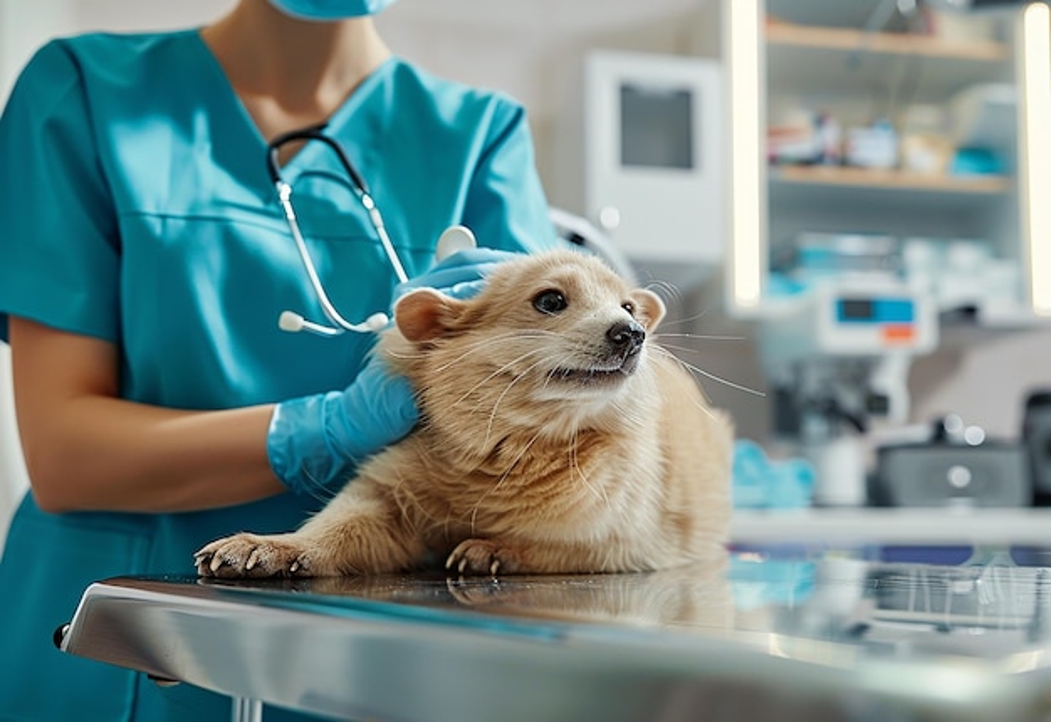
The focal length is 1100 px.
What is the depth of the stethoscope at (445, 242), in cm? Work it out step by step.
Edge pixels: (321, 126), (322, 336)
True size ≈ 20.5 cm
Size in the image = sqrt((322 - 321)^2 + (336 - 126)^2) = 210 px
Distance from the camera = focal length * true size / size in the image = 1100 * 20.5 / 210 = 107.4 cm
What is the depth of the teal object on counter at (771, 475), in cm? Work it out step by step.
Edge pixels: (732, 474), (814, 474)
True size ≈ 18.5 cm
Size in the image = 814 - 732 = 82 px
Distance from the camera = focal length * true size / size in the image = 1100 * 18.5 / 82 = 248.2 cm
